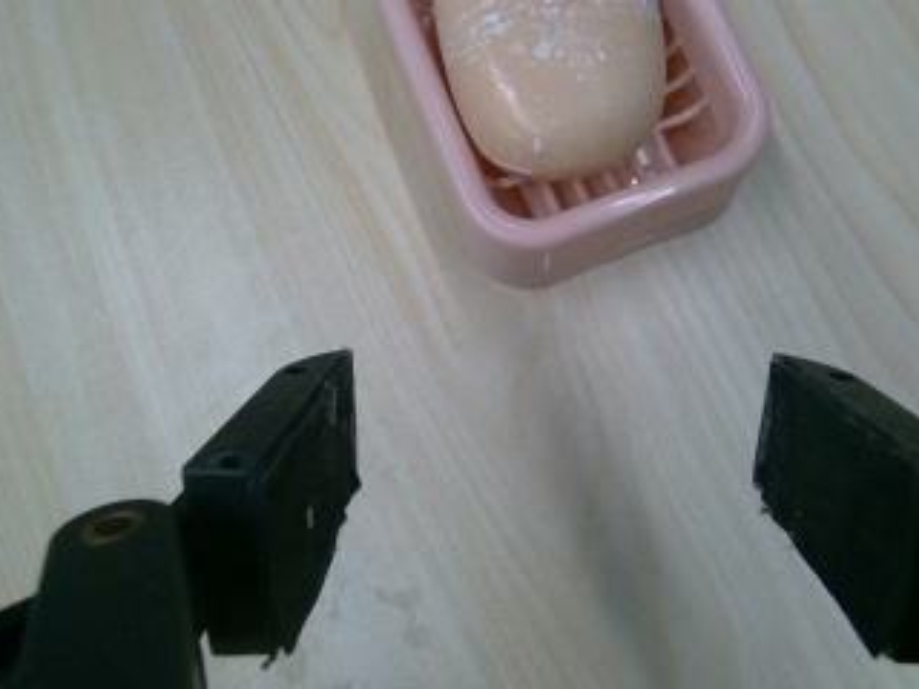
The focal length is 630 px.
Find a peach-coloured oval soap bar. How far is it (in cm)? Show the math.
Location: (552, 61)
Endpoints: (452, 90), (661, 90)
Size in the image = 661 − 452 = 209 px
Physical size ≈ 5.4 cm
Depth = focal length × physical size / size in the image = 630 × 5.4 / 209 = 16.3 cm
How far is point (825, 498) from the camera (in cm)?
8.2
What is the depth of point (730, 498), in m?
0.18
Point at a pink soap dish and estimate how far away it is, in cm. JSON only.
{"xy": [544, 228], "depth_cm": 15.7}
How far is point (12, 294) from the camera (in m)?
0.20
